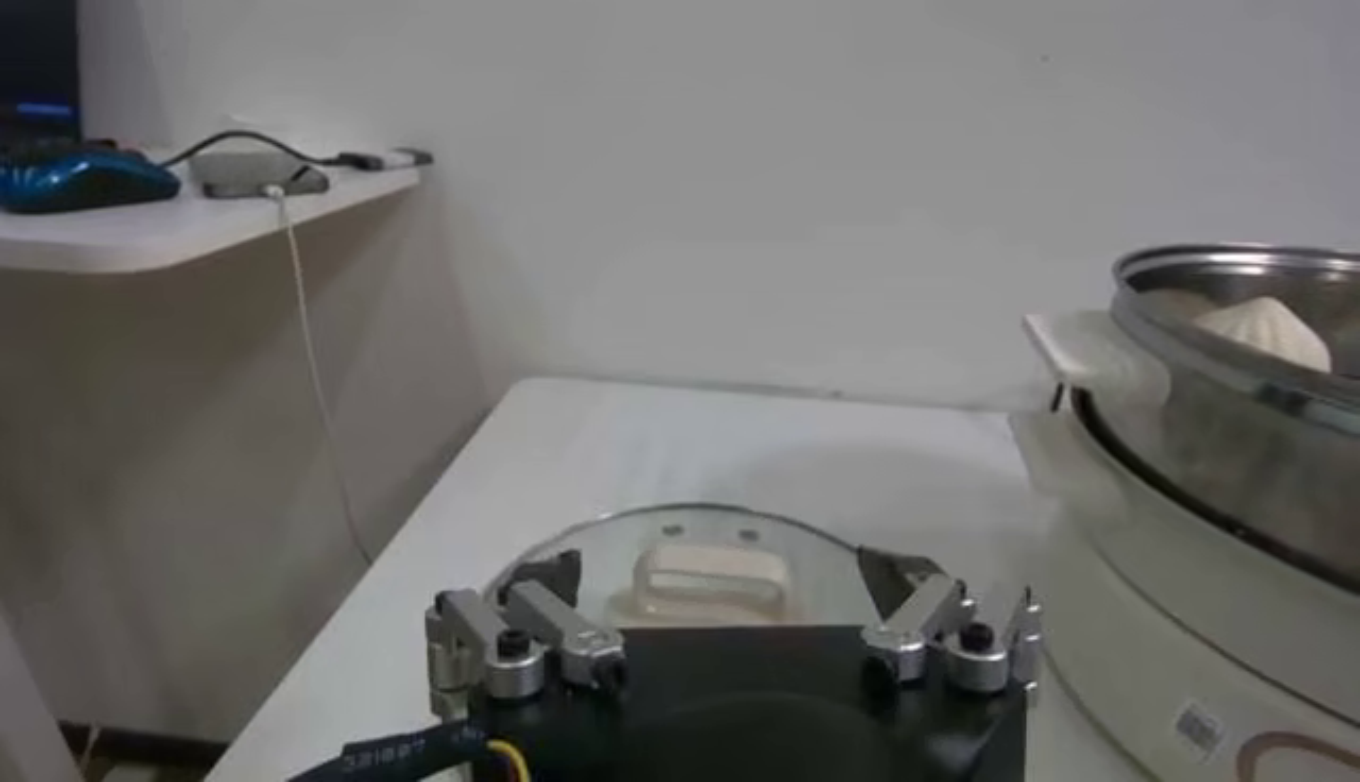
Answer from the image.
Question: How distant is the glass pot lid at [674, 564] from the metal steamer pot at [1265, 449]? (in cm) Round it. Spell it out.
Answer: twenty-six centimetres

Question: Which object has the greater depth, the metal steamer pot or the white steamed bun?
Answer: the white steamed bun

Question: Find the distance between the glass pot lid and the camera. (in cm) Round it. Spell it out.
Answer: thirty-eight centimetres

